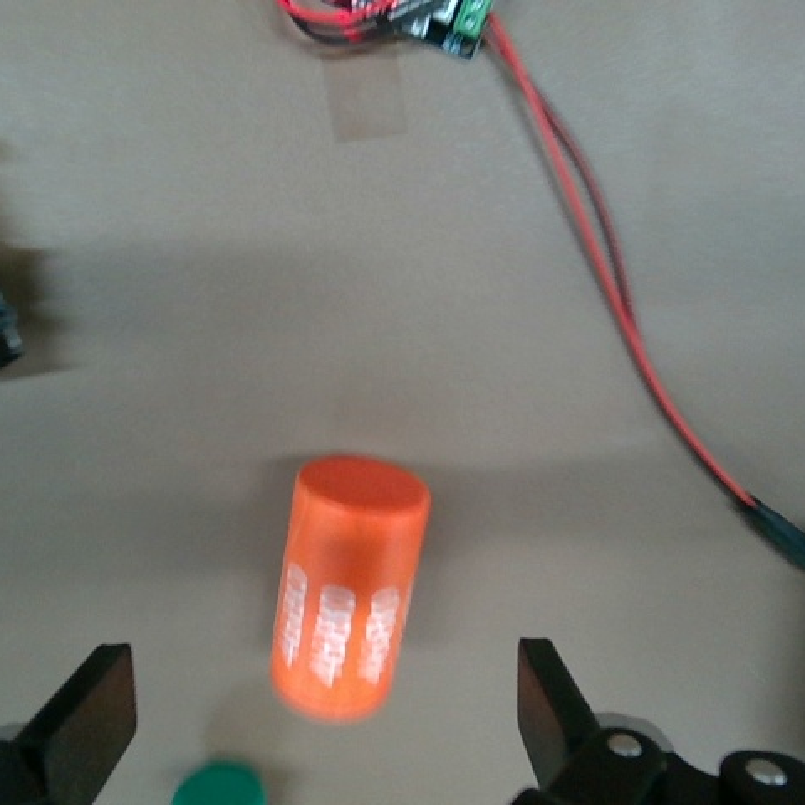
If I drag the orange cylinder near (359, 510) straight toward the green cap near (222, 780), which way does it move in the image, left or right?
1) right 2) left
2) left
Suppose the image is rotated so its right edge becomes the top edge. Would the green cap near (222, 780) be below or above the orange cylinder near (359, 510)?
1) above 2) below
2) below
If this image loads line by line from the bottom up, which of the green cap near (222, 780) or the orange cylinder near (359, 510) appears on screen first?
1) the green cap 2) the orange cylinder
1) the green cap
